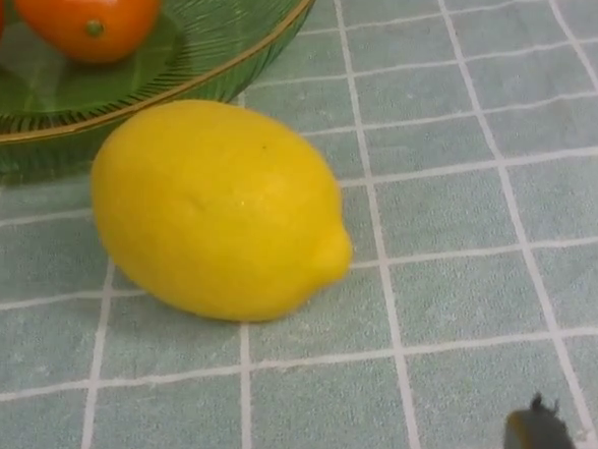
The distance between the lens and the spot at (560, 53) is 39.8 cm.
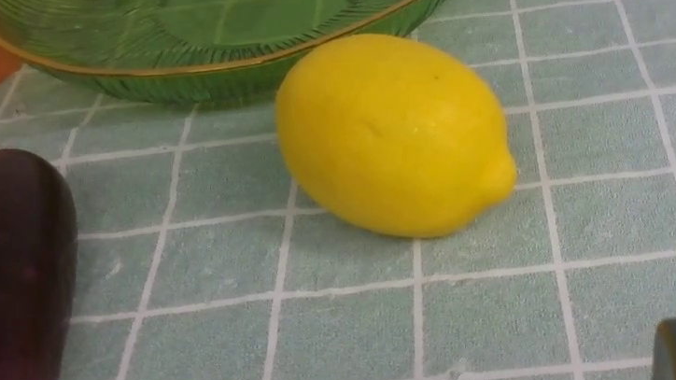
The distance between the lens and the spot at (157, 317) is 30.5 cm.
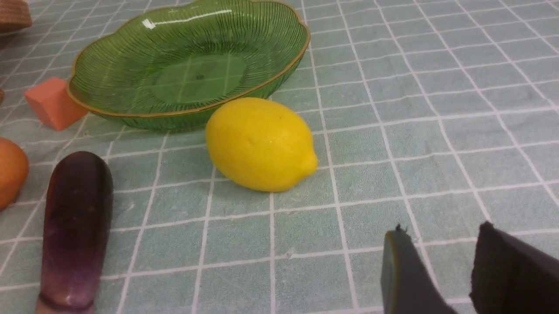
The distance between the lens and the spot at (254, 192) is 30.9 cm.
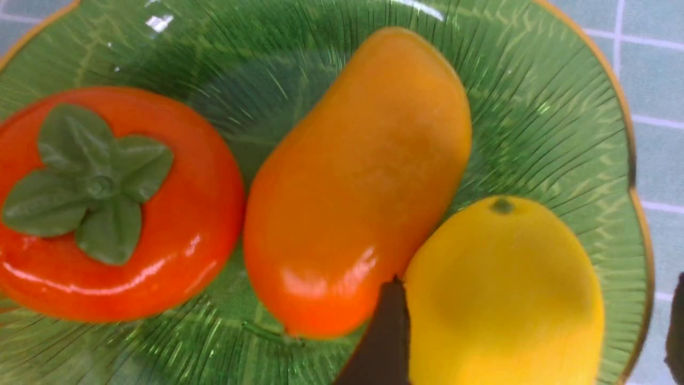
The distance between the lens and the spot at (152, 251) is 15.0 cm.
